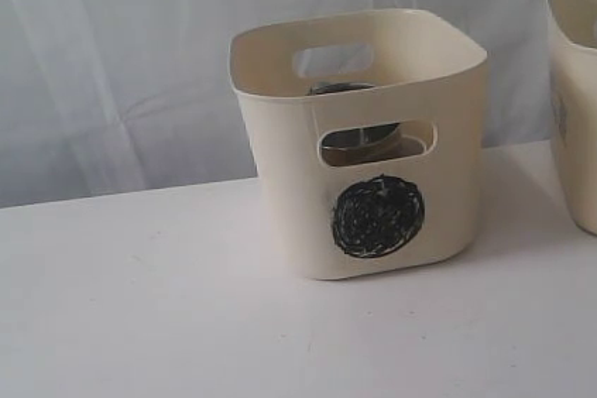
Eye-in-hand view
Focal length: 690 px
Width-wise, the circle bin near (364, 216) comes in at 15.8 centimeters.
